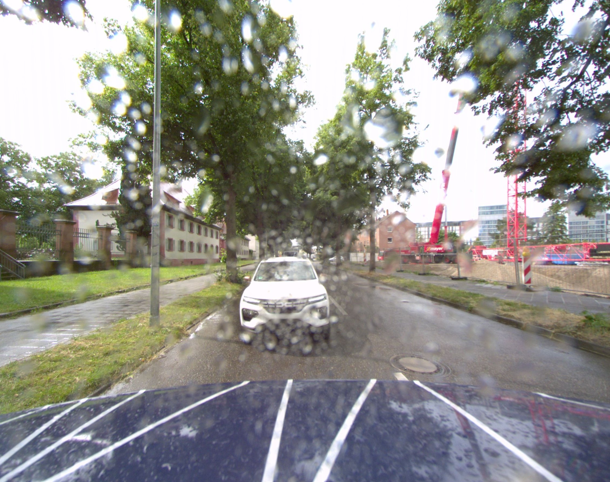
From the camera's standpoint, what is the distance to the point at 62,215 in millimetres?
32853

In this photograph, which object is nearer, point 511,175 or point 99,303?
point 511,175

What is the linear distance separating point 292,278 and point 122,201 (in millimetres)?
25582

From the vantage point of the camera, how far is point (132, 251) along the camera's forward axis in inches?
878

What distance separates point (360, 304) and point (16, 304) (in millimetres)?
9855

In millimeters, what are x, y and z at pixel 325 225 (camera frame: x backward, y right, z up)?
(-41967, 3312, 2560)

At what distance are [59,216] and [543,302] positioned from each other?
48.9 m

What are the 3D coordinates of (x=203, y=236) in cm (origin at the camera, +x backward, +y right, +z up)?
(-4087, -1742, 74)

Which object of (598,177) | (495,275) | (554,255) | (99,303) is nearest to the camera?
(598,177)

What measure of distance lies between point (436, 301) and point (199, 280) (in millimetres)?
12287

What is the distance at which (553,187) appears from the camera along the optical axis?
21.8 ft

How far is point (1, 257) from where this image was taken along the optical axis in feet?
38.6

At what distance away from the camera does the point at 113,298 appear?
8083 mm

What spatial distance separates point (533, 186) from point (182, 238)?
34.7 meters

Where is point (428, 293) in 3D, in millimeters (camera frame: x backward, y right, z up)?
(-9588, 4635, -2036)

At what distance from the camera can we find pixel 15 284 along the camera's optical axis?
1028cm

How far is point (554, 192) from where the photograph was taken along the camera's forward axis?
6437mm

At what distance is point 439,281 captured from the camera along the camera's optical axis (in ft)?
44.9

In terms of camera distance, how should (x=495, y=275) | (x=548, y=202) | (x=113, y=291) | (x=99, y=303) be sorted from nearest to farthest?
1. (x=548, y=202)
2. (x=99, y=303)
3. (x=113, y=291)
4. (x=495, y=275)

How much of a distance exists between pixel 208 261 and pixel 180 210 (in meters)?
13.0

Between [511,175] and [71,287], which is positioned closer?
[511,175]

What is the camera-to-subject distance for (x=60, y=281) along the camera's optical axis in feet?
37.4

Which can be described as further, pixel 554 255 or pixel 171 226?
pixel 554 255
